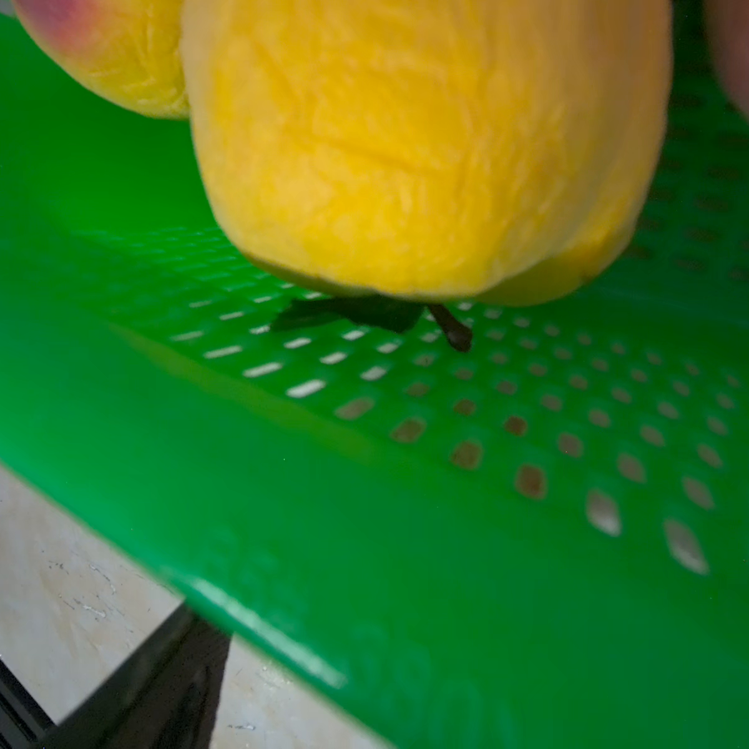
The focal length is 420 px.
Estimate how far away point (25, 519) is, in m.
0.241
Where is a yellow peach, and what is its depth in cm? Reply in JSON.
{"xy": [425, 143], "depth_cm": 4.6}
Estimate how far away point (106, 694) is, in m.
0.064
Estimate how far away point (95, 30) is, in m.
0.090
